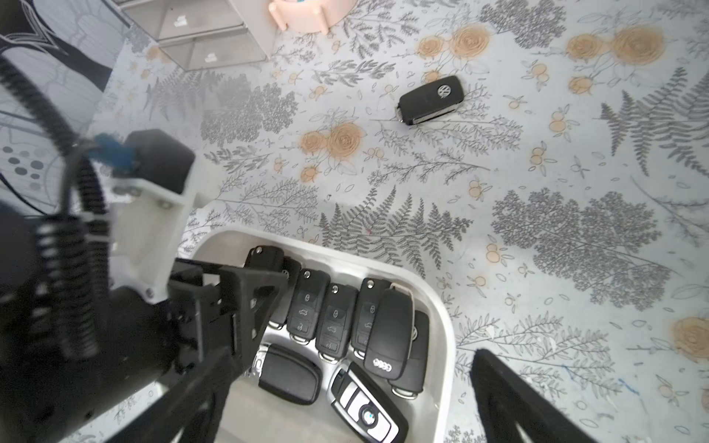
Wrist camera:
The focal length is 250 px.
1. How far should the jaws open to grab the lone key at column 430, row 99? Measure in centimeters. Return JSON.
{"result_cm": 3.5}
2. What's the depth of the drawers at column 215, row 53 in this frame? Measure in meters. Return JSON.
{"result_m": 0.349}
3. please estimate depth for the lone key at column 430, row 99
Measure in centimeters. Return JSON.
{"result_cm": 25.9}
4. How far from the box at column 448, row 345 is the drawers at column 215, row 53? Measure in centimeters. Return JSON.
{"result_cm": 43.3}
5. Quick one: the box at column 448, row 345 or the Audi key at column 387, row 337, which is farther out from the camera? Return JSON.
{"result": "Audi key"}
